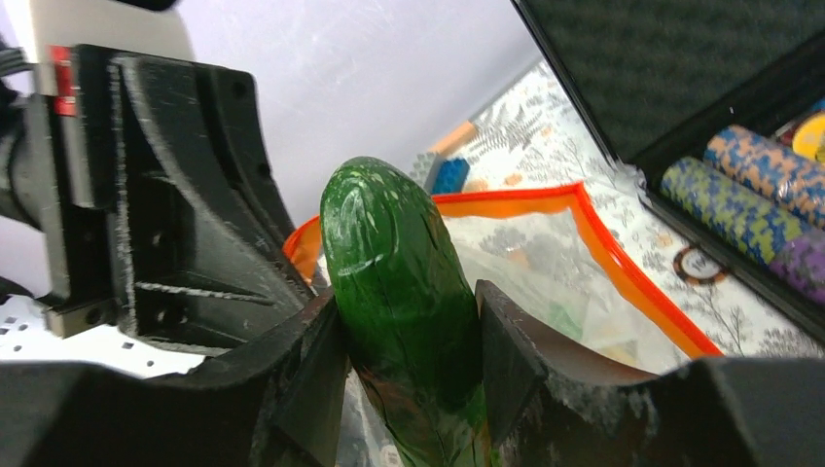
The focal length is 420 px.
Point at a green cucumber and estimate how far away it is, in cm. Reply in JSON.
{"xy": [399, 282], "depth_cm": 10.9}
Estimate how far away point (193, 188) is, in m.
0.134
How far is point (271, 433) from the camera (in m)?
0.065
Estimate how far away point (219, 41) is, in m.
0.521
